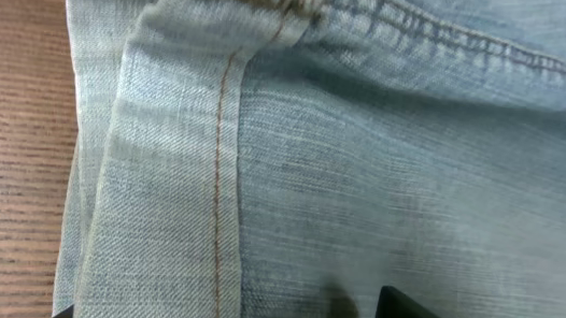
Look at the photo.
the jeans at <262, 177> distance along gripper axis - 2.6 cm
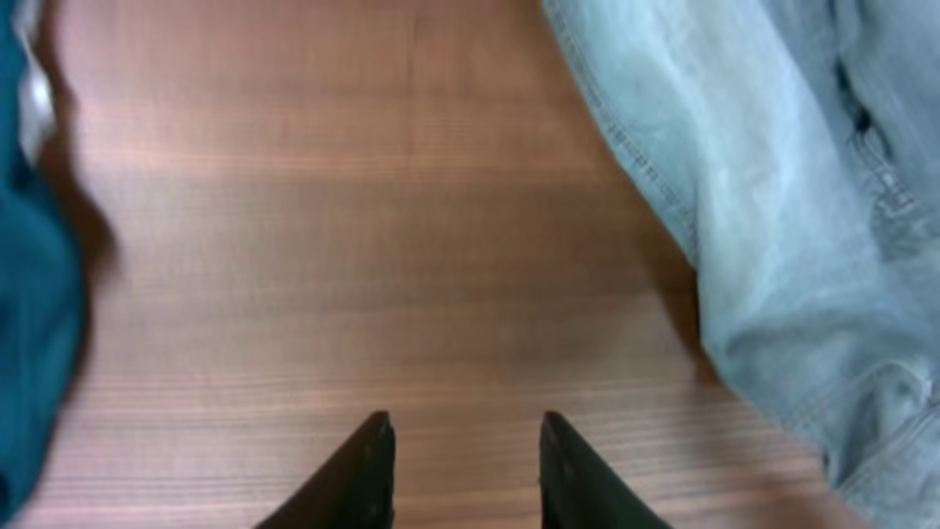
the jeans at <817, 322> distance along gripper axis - 20.2 cm
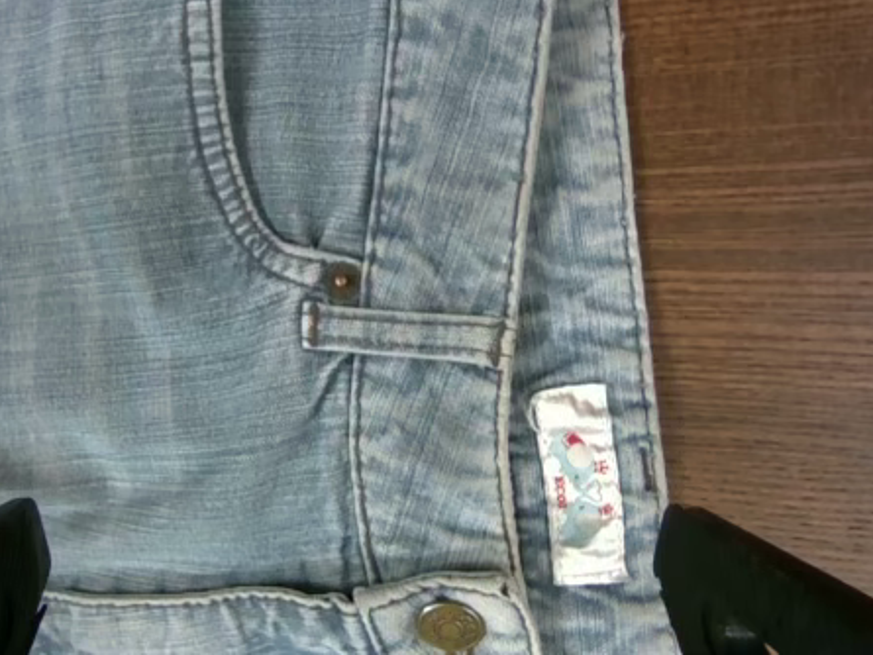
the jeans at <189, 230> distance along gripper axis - 10.9 cm
